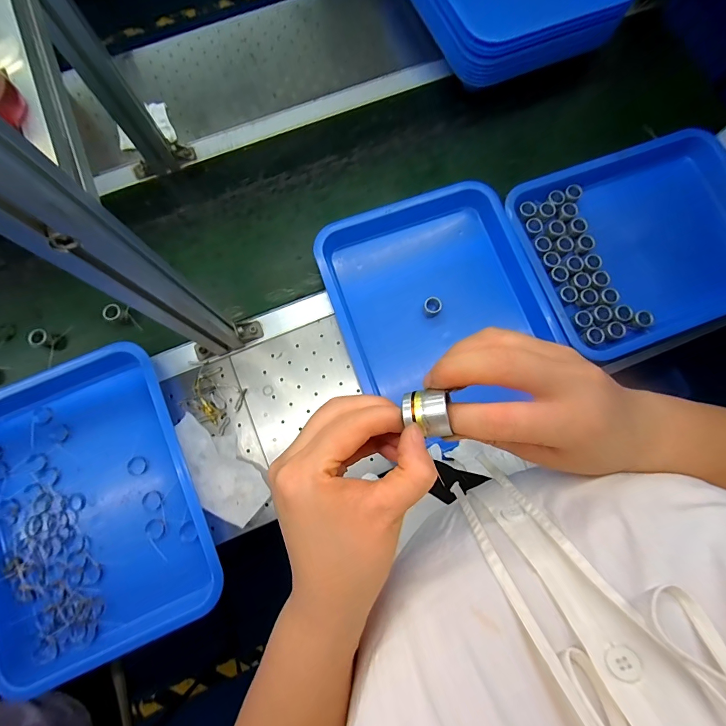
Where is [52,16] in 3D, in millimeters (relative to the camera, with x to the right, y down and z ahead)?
(-331, -368, 389)

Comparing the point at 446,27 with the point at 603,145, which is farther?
the point at 603,145

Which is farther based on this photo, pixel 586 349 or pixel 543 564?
pixel 586 349

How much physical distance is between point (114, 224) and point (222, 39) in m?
0.644

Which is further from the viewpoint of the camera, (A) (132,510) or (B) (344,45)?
(B) (344,45)

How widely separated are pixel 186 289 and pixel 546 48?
2.271 feet

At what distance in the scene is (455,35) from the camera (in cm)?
58.9

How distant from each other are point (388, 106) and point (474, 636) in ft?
2.453

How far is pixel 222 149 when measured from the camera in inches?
24.66

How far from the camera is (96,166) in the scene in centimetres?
67.4

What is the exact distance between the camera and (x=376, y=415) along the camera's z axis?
187 mm

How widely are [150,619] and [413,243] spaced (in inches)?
25.17

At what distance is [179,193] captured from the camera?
0.610 meters

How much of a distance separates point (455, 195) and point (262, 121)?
1.193ft

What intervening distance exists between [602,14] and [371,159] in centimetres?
43.5

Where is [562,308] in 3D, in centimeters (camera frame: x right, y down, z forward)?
(28.7, -7.8, 52.7)

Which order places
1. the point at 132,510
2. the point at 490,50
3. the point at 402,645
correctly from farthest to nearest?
the point at 490,50 > the point at 132,510 > the point at 402,645

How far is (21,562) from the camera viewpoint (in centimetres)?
47.6

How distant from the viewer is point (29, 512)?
19.38 inches

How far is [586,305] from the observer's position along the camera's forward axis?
552 mm

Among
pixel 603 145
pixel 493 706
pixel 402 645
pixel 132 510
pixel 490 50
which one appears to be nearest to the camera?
pixel 493 706

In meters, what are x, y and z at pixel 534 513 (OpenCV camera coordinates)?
(0.095, 0.083, 0.202)

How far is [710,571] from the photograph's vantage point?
152 mm
